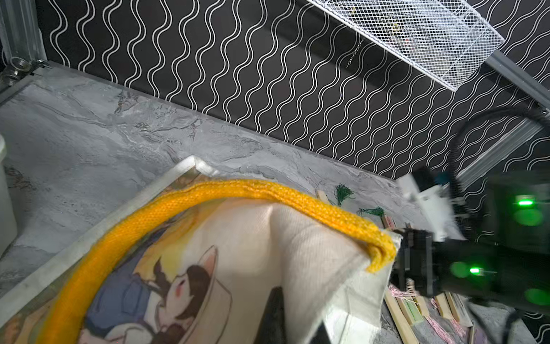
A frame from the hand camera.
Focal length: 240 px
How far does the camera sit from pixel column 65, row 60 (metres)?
Estimated at 0.493 metres.
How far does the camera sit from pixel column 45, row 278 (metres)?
Estimated at 0.274 metres.
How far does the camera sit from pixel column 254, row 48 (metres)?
Estimated at 0.488 metres.
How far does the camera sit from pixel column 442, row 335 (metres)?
Estimated at 0.423 metres.
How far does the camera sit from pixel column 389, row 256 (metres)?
Estimated at 0.096 metres.
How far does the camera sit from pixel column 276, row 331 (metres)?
Estimated at 0.070 metres.
